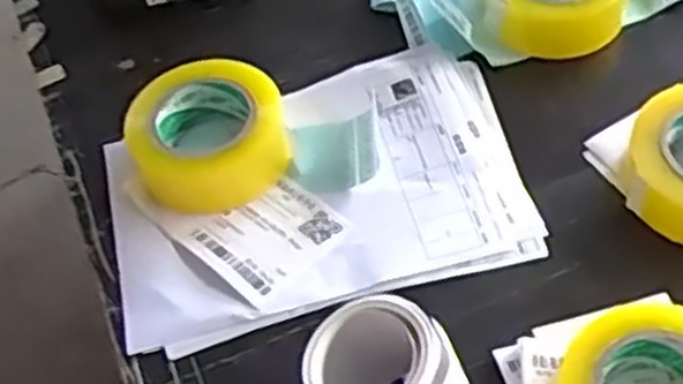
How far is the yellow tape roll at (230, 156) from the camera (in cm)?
74.0
